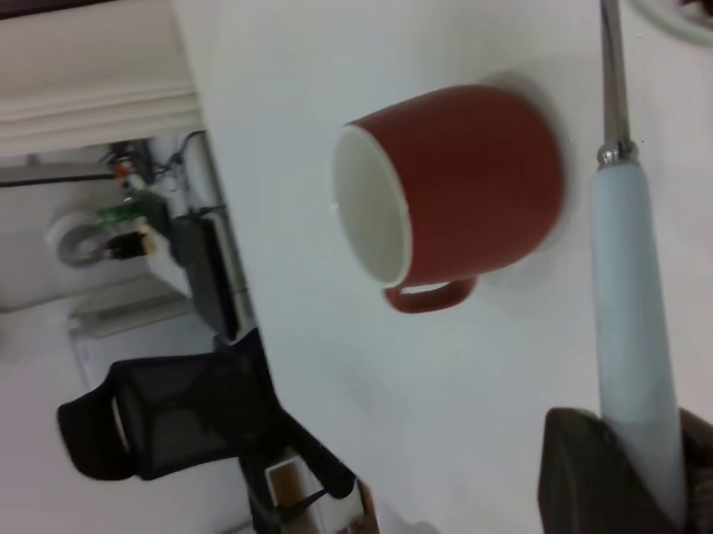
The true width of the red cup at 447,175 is 11 centimetres.
